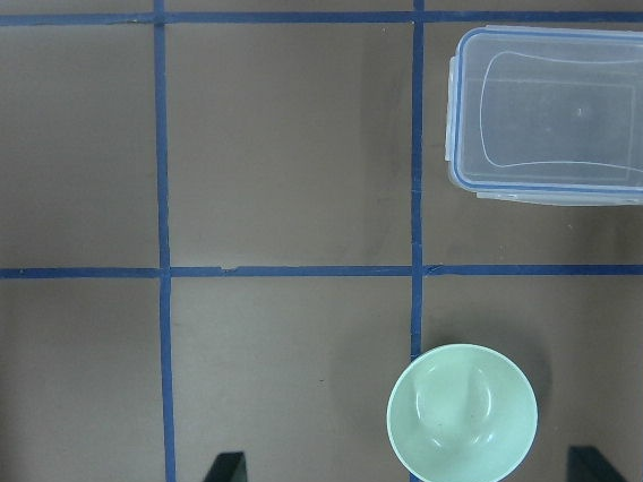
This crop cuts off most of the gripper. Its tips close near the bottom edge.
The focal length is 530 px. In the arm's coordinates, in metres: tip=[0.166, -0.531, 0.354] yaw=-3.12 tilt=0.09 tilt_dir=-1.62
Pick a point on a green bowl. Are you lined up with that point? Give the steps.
Green bowl: pixel (461, 406)
Going straight down, the gripper lands at: (376, 321)
Error right in the image ≈ 0.082 m
Error up in the image ≈ -0.087 m
Image right, in the arm's axes = (cos(yaw), sin(yaw)) = (cos(-3.12), sin(-3.12)) = (-1.000, -0.022)
Image up, in the arm's axes = (-sin(yaw), cos(yaw)) = (0.022, -1.000)
Move = error right · image right + error up · image up = 0.082 · (-1.000, -0.022) + (-0.087) · (0.022, -1.000) = (-0.084, 0.085) m
Target = tip + move = (0.166, -0.531) + (-0.084, 0.085) = (0.082, -0.446) m
Length of the move = √((-0.084)² + 0.085²) = 0.120 m
Lined up (within 0.02 m)? 0.120 ≥ 0.02, so no
